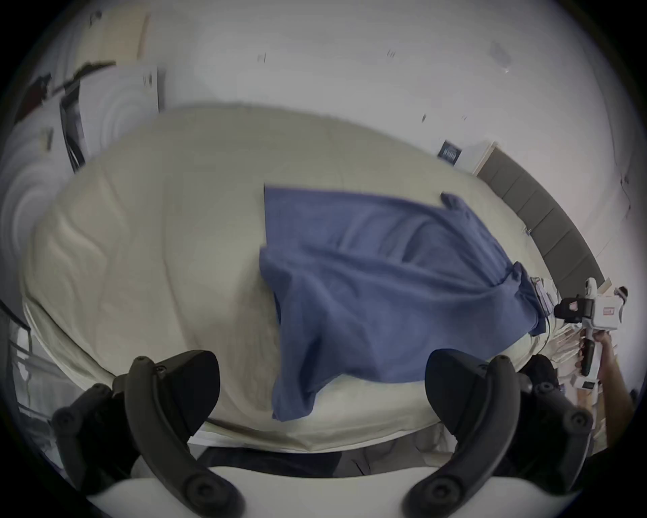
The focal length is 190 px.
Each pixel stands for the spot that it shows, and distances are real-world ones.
Next, the distance between the spot at pixel (226, 342) and the spot at pixel (374, 240).
Answer: 25.0 centimeters or so.
Compare the spot at pixel (255, 128) with the spot at pixel (176, 333): which one is closer to the camera?
Answer: The spot at pixel (176, 333) is closer to the camera.
For this image, determine the depth of the spot at pixel (430, 259).
Answer: About 30.9 centimeters from the camera.
